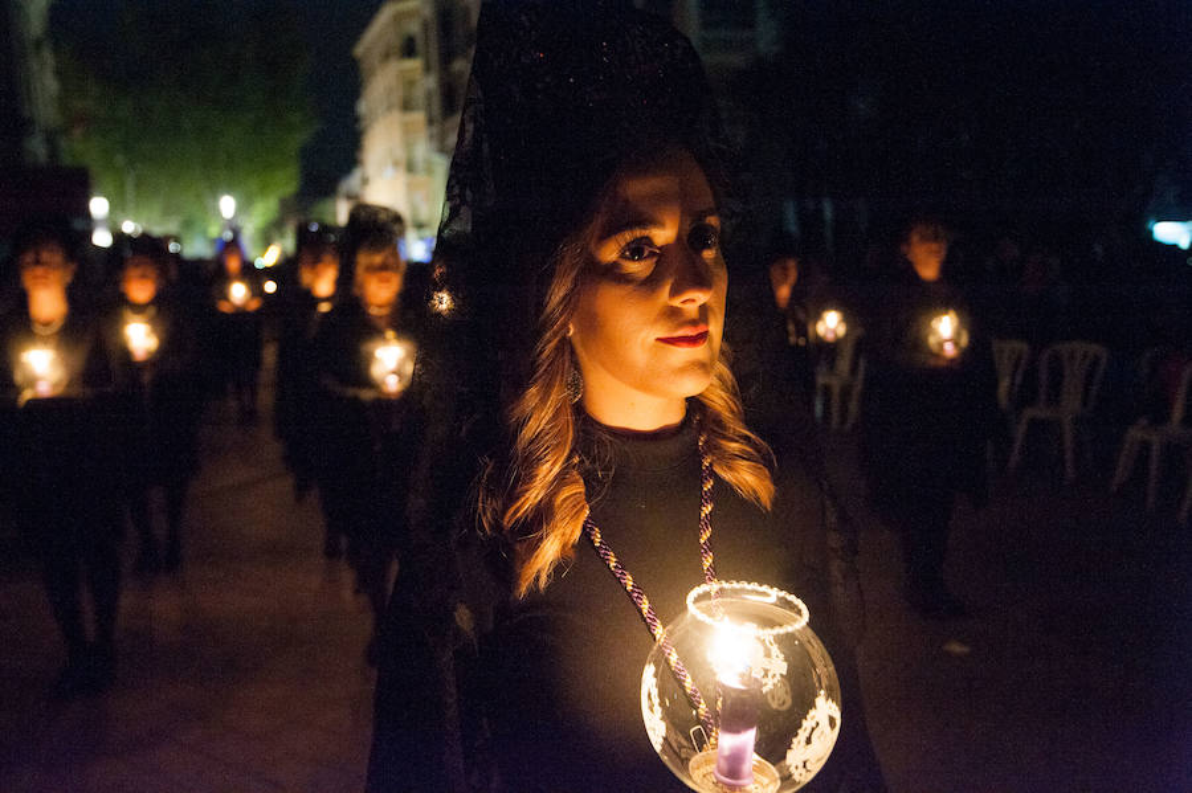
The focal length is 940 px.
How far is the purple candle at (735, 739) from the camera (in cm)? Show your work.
Opposite edges: (741, 673), (733, 791)
Actual span ≈ 14.4 cm
Span in the image = √((741 - 733)² + (791 - 673)²) = 118 px
Depth = focal length · actual span / span in the image = 940 · 14.4 / 118 = 114.7 cm
